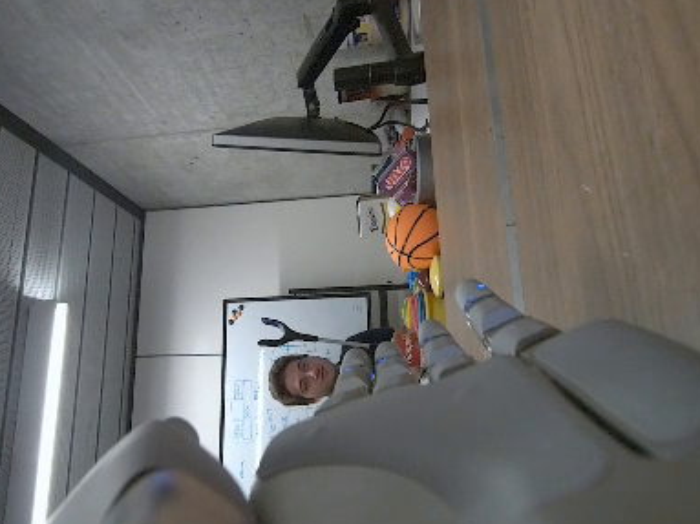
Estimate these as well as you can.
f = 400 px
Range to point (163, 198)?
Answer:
I'd say 2.32 m.
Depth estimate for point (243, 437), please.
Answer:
Estimated at 1.90 m.
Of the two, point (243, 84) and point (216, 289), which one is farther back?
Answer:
It would be point (216, 289).
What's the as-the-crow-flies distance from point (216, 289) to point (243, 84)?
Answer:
It comes to 1.17 m.
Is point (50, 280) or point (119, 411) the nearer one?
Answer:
Point (50, 280) is in front.
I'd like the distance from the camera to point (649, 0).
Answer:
It's about 0.17 m away.
